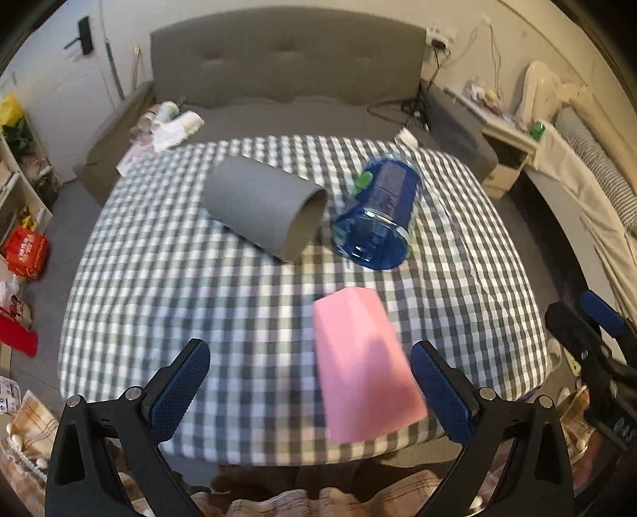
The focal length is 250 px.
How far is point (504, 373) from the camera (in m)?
0.177
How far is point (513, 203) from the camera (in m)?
1.109
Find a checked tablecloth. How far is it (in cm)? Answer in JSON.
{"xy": [167, 255], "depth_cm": 21.9}
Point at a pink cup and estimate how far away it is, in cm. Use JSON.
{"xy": [364, 368], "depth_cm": 12.6}
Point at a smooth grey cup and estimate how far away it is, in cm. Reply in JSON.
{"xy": [265, 209], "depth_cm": 17.7}
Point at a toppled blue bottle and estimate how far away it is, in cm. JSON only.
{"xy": [378, 213], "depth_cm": 17.2}
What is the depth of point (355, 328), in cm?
13.9
